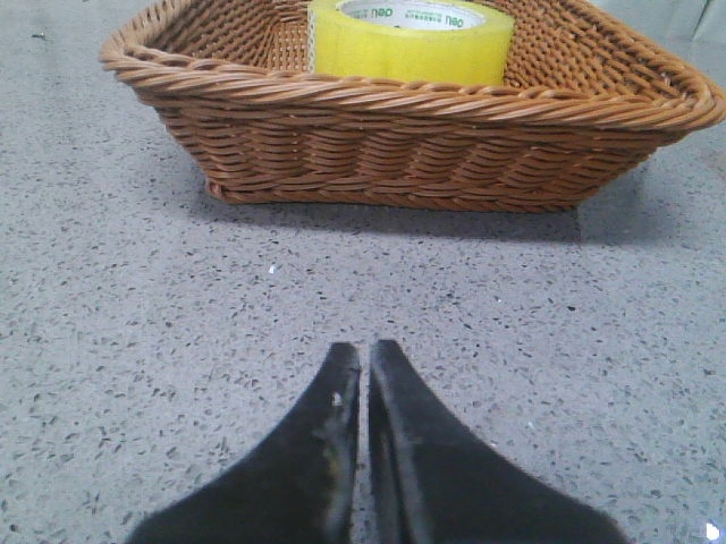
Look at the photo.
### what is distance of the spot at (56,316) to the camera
188 mm.

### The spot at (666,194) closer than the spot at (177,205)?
No.

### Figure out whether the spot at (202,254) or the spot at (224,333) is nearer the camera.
The spot at (224,333).

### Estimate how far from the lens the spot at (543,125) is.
205 mm.

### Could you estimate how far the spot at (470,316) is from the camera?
203 mm.

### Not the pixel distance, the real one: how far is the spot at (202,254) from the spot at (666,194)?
234 mm.

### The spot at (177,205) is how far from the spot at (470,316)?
138 mm.

